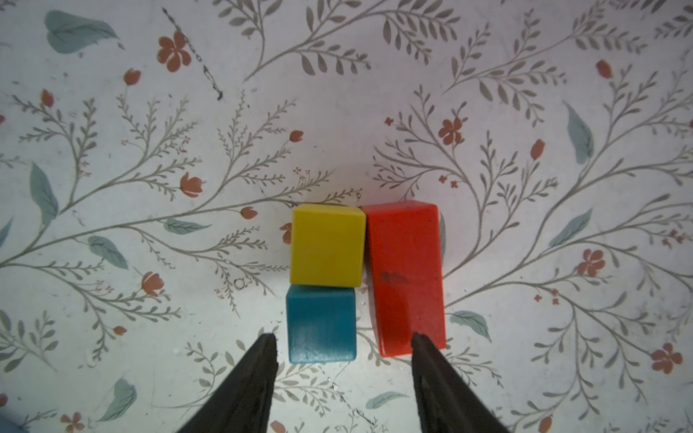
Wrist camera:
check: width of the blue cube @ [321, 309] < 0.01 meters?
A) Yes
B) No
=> B)
